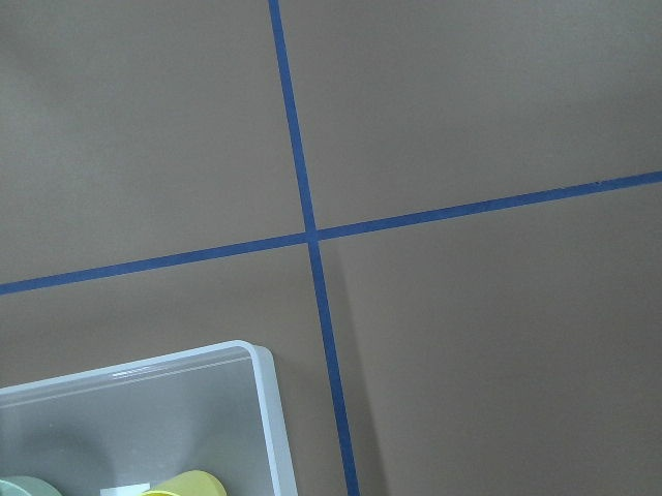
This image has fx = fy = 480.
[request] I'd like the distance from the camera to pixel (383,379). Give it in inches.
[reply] 16.7
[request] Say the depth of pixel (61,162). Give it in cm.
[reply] 47.0
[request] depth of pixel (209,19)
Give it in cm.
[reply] 48.2
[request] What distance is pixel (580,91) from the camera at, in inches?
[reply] 17.7
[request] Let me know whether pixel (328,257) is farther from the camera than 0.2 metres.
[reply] yes
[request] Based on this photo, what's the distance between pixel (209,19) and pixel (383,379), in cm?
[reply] 38.9
